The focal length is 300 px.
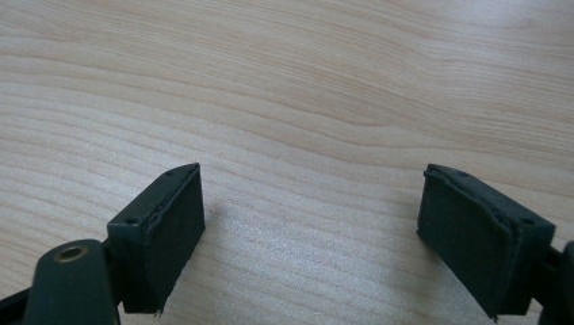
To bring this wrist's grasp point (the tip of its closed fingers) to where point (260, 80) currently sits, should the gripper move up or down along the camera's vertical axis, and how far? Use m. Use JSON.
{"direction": "up", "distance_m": 0.044}

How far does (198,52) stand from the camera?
14.5cm

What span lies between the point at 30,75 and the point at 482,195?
0.615 feet

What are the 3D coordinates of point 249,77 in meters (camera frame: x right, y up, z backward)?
(-0.017, 0.039, -0.137)

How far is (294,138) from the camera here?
121mm

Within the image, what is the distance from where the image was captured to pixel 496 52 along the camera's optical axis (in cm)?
14.5

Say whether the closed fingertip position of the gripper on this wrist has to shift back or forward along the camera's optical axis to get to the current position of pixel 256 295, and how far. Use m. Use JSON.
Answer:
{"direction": "back", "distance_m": 0.019}

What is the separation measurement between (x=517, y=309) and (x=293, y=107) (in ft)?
0.32

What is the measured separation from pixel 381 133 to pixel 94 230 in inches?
4.51

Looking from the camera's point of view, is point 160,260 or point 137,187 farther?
point 137,187

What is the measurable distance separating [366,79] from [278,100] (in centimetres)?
4.3

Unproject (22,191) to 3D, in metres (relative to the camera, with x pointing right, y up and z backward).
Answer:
(-0.099, -0.011, -0.110)

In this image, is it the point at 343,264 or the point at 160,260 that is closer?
the point at 160,260

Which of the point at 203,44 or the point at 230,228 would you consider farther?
the point at 203,44

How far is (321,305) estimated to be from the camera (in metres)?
0.09

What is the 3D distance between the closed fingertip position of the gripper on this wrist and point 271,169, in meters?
0.01

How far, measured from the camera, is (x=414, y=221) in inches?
4.12

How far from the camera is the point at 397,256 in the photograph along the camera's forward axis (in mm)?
99

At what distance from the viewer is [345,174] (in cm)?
11.3

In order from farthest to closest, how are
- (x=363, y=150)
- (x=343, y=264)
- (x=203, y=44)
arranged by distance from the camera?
(x=203, y=44) > (x=363, y=150) > (x=343, y=264)

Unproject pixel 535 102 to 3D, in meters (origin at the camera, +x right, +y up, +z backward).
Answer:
(0.111, 0.027, -0.130)

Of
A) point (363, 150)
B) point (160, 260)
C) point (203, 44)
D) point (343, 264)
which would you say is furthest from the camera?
point (203, 44)

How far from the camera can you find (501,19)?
0.16 m

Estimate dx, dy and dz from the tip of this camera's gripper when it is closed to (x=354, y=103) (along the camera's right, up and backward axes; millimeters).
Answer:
(21, 32, -17)

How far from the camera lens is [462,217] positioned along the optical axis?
0.07 metres

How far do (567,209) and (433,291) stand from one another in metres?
0.06

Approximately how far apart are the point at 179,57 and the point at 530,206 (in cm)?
16.1
